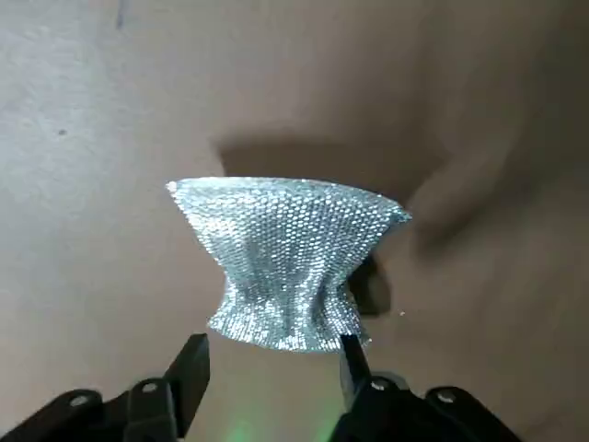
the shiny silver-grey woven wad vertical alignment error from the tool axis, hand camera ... 4 cm up
